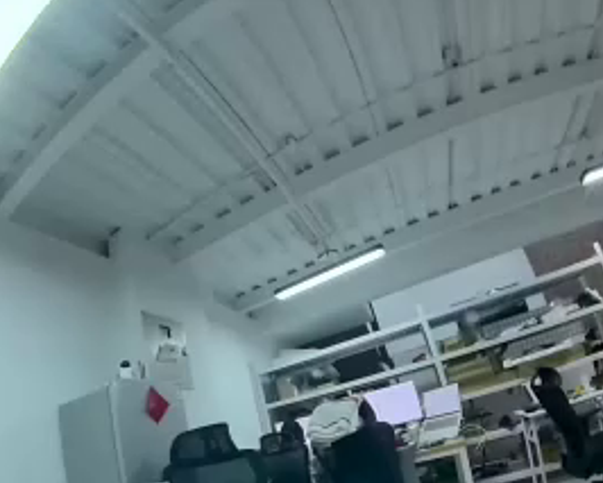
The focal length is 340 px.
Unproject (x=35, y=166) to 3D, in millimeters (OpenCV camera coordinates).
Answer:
(-1414, -530, 1625)

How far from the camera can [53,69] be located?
1.477 m

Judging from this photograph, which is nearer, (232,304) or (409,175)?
(409,175)

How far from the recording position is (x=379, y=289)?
4.343 m

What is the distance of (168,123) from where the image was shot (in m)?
2.068

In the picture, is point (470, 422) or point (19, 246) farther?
point (470, 422)

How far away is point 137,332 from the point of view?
214.1 centimetres

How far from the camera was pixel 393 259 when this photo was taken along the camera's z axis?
4373 millimetres

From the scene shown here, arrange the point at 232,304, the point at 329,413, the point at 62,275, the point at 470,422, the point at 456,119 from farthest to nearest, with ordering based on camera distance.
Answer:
the point at 232,304 > the point at 470,422 > the point at 456,119 > the point at 62,275 > the point at 329,413

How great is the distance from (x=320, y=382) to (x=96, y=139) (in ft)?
12.750

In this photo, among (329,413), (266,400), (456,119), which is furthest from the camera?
(266,400)

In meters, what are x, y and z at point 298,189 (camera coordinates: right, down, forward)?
(-0.022, -0.398, 2.769)

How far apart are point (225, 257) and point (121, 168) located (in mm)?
1568

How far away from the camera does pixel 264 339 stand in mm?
4643

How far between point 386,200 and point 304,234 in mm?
848

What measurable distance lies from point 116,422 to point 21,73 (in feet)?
5.948

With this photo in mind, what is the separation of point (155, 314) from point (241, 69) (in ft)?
5.745

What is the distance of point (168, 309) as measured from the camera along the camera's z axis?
2595 millimetres

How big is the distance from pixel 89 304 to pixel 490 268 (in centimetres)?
577.1

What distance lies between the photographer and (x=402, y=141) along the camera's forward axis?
259.1cm

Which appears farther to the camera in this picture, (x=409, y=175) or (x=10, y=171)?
(x=409, y=175)

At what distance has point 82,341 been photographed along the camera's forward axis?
6.140ft

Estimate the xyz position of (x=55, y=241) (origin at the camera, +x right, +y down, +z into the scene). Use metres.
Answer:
(-1.712, -0.114, 2.105)
